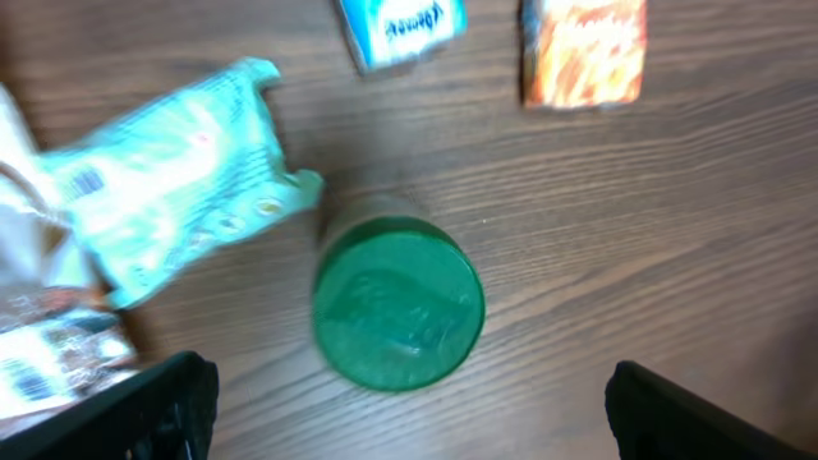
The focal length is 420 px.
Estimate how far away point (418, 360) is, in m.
0.158
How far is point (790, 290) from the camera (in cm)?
28.7
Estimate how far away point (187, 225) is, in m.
0.190
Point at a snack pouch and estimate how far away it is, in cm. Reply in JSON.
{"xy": [174, 180], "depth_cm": 18.7}
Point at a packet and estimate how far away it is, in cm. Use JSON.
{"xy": [583, 33], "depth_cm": 19.7}
